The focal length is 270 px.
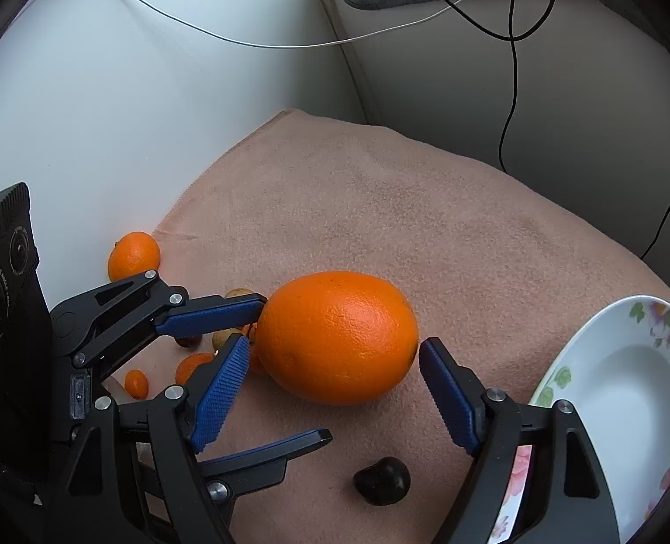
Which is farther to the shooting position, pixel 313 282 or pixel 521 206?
pixel 521 206

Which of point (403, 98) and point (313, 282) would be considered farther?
point (403, 98)

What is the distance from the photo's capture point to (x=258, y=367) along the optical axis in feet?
0.481

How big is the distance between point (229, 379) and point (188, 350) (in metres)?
0.128

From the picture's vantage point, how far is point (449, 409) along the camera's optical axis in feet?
0.257

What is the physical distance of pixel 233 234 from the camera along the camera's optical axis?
23.5 centimetres

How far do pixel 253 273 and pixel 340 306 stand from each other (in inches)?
4.80

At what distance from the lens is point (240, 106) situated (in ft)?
0.934

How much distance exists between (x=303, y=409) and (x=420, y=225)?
14.0 cm

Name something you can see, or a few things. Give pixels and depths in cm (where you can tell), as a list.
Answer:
- dark fruit (382, 480): 9.6 cm
- pink blanket (417, 202): 18.3 cm
- floral plate (614, 386)

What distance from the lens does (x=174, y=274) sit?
0.793 ft

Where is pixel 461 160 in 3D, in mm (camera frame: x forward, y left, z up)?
(190, -104, 91)

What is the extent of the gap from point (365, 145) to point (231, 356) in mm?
216

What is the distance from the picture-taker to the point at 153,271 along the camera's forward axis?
0.128 meters

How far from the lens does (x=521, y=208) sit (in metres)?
0.153

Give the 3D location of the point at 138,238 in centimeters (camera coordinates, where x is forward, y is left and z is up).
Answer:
(23.4, 21.4, 3.6)

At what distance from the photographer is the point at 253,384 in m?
0.161

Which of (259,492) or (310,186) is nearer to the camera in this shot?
(259,492)
